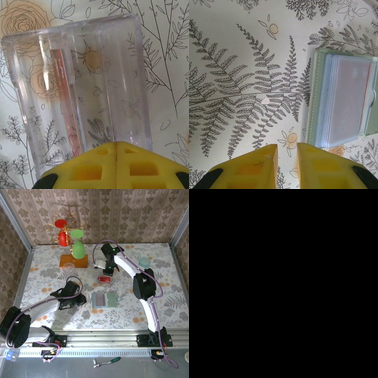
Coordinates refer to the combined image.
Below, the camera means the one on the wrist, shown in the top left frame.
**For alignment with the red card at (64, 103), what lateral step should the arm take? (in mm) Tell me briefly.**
About 38mm to the left, I think.

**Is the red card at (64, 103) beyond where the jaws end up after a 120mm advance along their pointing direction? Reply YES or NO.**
NO.

